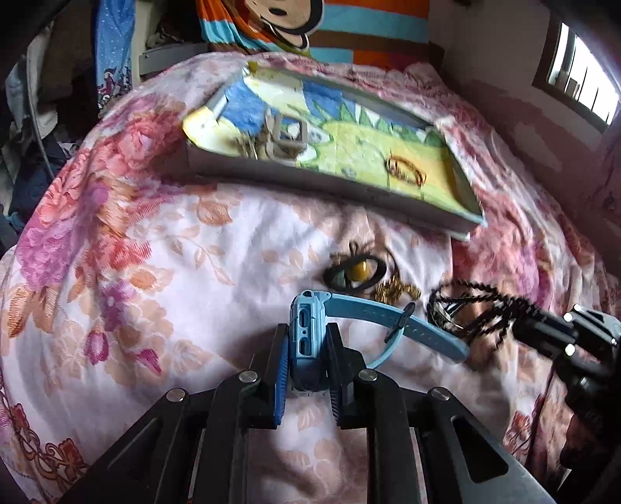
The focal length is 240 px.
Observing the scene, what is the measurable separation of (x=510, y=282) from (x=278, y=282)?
256 mm

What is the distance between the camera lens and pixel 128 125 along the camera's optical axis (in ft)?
0.716

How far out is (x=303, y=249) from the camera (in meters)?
0.180

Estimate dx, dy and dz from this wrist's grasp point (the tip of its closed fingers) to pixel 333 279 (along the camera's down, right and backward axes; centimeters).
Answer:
(-2.9, 1.8, -2.7)

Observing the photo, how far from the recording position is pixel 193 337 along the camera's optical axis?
0.390 ft

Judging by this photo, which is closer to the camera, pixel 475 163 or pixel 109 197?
pixel 109 197

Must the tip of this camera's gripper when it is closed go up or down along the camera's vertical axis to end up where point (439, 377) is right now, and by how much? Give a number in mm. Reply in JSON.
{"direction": "down", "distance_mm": 43}

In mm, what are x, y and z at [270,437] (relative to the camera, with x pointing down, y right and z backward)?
(80, -17, -94)

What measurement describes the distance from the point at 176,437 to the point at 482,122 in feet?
4.646

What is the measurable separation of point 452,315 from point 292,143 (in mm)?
220

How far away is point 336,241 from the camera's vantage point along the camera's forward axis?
19.2cm

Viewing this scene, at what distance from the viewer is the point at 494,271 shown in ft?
0.694

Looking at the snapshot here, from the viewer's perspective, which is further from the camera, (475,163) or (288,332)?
(475,163)

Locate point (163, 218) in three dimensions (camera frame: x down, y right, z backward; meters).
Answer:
(-0.040, -0.111, -0.158)

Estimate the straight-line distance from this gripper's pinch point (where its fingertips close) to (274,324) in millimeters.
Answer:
28

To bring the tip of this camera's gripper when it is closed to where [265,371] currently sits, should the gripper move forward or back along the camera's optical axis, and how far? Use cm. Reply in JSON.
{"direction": "back", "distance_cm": 5.3}

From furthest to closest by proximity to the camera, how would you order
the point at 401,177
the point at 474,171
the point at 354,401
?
the point at 474,171 > the point at 401,177 > the point at 354,401

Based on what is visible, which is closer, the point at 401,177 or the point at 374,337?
the point at 374,337

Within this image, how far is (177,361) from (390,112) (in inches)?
17.86

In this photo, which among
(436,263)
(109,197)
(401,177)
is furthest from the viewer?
(401,177)

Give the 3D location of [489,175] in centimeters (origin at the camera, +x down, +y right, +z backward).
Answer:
(-22.6, 43.3, -41.0)

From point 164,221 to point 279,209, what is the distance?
0.095 meters

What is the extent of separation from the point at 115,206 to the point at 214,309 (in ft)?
0.430

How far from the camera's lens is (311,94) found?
308 millimetres

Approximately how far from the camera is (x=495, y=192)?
0.348 meters

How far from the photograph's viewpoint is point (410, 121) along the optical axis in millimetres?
340

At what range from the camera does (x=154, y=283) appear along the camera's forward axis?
128mm
